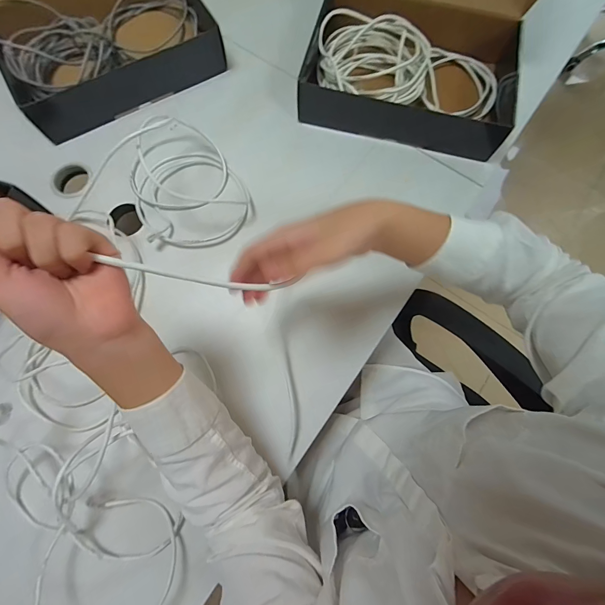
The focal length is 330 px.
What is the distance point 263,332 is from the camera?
47.4 centimetres

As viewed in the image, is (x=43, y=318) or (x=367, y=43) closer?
(x=43, y=318)

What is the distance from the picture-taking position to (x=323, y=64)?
1.915 feet

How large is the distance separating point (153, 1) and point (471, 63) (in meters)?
0.633

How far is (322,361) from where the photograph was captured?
476mm

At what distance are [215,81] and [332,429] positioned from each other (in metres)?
0.654

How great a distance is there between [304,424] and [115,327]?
29.6 cm

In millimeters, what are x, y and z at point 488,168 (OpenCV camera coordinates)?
(323, -233, 570)

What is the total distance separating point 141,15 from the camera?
655mm

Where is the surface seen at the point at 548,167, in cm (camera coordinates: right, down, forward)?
(109.0, -59.7, 145.4)

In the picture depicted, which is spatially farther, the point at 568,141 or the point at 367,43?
the point at 568,141

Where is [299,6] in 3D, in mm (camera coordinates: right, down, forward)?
(-7, -574, 638)

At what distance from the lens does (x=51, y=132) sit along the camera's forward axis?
1.824ft

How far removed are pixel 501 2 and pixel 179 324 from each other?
773mm

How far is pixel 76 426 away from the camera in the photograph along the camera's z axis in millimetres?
443

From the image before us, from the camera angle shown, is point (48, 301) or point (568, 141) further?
point (568, 141)

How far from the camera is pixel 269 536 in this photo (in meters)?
0.314

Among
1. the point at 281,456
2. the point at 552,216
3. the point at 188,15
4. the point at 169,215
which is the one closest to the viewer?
the point at 281,456

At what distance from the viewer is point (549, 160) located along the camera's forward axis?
1434 mm

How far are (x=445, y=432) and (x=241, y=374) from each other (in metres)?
0.271

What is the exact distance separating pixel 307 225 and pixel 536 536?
0.276 m

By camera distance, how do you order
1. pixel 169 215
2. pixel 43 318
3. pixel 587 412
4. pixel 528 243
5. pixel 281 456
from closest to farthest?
1. pixel 43 318
2. pixel 587 412
3. pixel 528 243
4. pixel 281 456
5. pixel 169 215

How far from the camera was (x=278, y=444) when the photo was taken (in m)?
0.445
